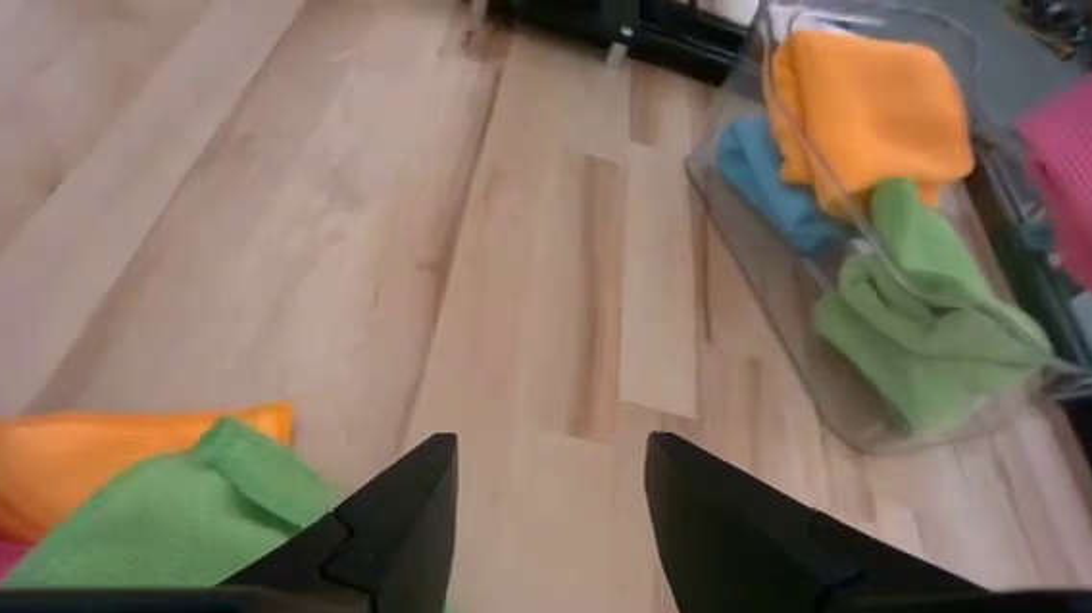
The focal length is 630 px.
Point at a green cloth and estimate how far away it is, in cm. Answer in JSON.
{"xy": [944, 346], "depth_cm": 30.1}
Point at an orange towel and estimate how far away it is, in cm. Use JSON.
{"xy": [868, 95], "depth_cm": 35.5}
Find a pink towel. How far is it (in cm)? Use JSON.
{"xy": [1073, 125], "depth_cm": 24.1}
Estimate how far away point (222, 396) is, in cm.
25.3
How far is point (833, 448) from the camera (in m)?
0.319
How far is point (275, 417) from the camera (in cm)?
24.3
